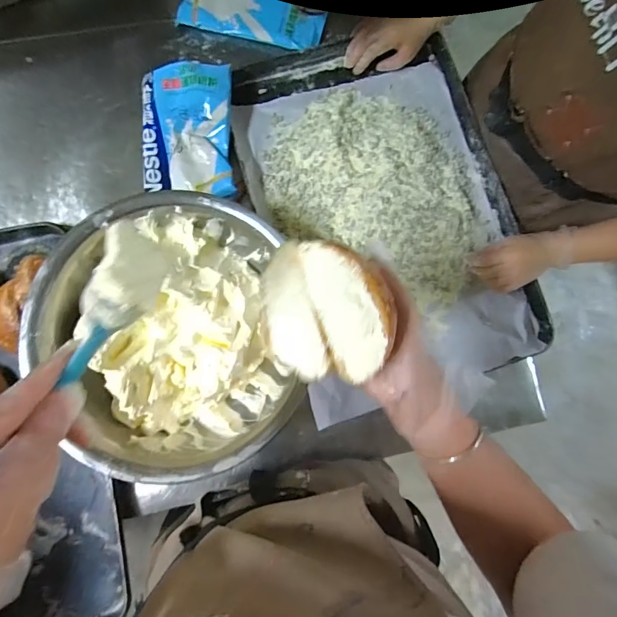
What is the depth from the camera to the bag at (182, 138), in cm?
60.9
